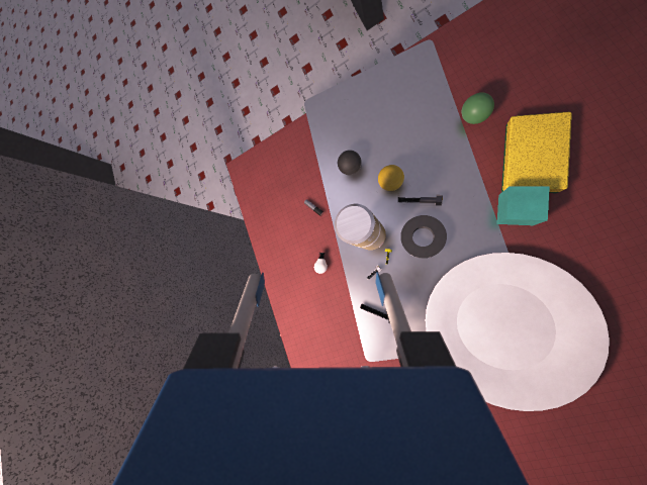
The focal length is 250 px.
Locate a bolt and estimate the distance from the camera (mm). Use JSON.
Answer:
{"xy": [373, 273], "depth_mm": 436}

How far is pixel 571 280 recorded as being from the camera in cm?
33.4

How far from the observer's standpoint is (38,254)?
1.241ft

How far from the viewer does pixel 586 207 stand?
13.86 inches

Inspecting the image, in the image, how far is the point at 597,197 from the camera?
0.35 meters

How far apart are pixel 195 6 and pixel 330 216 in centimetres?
195.1

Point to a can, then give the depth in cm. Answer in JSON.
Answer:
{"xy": [359, 227], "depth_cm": 32.2}

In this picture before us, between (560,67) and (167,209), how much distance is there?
800 millimetres

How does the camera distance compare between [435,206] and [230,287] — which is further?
[230,287]

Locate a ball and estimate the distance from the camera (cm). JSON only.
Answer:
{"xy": [390, 178], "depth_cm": 40.6}

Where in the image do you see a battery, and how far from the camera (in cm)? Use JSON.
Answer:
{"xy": [313, 207], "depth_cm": 48.2}

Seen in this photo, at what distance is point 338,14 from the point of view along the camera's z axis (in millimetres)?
1222

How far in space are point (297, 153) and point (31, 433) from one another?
549mm

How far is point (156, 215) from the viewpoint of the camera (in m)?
0.59

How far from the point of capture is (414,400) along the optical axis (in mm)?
82

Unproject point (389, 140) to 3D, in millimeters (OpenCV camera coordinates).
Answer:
(118, -181, 454)

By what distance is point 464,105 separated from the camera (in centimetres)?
38.8

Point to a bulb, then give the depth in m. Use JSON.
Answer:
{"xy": [320, 264], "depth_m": 0.455}

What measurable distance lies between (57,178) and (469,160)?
27.42 inches

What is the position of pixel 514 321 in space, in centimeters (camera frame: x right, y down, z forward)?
(27.4, 11.4, 36.6)

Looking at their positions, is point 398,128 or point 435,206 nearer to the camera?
point 435,206

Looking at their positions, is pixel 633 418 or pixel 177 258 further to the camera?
pixel 177 258
